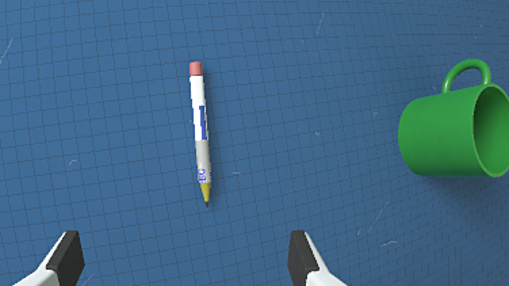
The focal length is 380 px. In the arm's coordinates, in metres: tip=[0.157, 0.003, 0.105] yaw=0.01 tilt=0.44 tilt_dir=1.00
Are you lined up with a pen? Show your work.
Pen: pixel (201, 129)
Going straight down, the gripper lands at: (147, 206)
Error right in the picture ≈ 0.041 m
Error up in the picture ≈ 0.059 m
Picture right, in the arm's axes = (cos(yaw), sin(yaw)) = (cos(0.01), sin(0.01)) = (1.000, 0.010)
Picture up, in the arm's axes = (-sin(yaw), cos(yaw)) = (-0.010, 1.000)
Move = error right × picture right + error up × picture up = 0.041 × (1.000, 0.010) + 0.059 × (-0.010, 1.000) = (0.040, 0.059) m
Goal = tip + move = (0.157, 0.003) + (0.040, 0.059) = (0.197, 0.062) m
Distance to move = √(0.040² + 0.059²) = 0.071 m
Lined up (within 0.02 m)? 0.071 ≥ 0.02, so no
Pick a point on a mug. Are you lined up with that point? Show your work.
Mug: pixel (450, 132)
Going straight down, the gripper lands at: (147, 206)
Error right in the picture ≈ 0.245 m
Error up in the picture ≈ 0.053 m
Picture right, in the arm's axes = (cos(yaw), sin(yaw)) = (cos(0.01), sin(0.01)) = (1.000, 0.010)
Picture up, in the arm's axes = (-sin(yaw), cos(yaw)) = (-0.010, 1.000)
Move = error right × picture right + error up × picture up = 0.245 × (1.000, 0.010) + 0.053 × (-0.010, 1.000) = (0.244, 0.055) m
Goal = tip + move = (0.157, 0.003) + (0.244, 0.055) = (0.401, 0.058) m
Distance to move = √(0.244² + 0.055²) = 0.250 m
Lined up (within 0.02 m)? 0.250 ≥ 0.02, so no
